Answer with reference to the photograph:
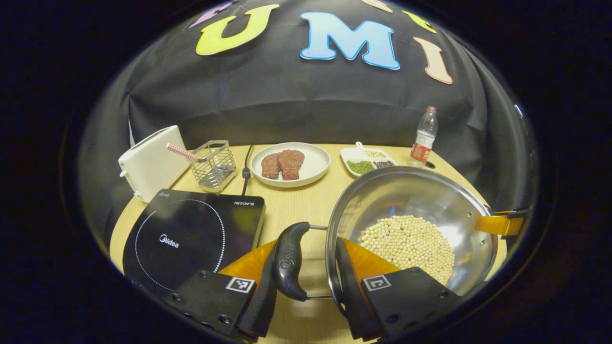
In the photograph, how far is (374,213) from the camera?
0.209 metres

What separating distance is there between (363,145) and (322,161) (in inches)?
9.13

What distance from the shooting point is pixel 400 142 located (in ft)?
1.823

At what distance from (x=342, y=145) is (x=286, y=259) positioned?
52.0 cm

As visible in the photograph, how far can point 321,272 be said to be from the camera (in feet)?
0.593

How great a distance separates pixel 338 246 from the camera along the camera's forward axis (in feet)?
0.377

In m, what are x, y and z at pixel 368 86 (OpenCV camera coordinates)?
(0.217, -0.350, 0.419)

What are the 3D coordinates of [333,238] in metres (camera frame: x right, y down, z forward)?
(0.022, 0.060, 0.116)

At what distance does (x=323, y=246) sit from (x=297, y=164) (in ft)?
0.851

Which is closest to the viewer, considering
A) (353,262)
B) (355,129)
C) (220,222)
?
(353,262)

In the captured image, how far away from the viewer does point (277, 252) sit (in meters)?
0.096

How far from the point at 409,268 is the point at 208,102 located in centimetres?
68.8

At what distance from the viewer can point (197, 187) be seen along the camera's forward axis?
34.2 cm

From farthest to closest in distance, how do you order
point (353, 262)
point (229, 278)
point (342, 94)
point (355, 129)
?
point (355, 129) → point (342, 94) → point (353, 262) → point (229, 278)

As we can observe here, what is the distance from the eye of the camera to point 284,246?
99mm

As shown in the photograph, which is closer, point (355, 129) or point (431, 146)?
point (431, 146)

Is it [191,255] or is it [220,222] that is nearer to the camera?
[191,255]

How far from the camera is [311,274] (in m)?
0.179

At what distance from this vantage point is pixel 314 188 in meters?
0.348

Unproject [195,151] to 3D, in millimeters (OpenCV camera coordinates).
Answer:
(-276, -66, 305)

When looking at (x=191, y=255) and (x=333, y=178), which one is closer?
(x=191, y=255)

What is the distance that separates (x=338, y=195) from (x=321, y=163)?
137 millimetres

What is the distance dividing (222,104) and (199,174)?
31.8cm
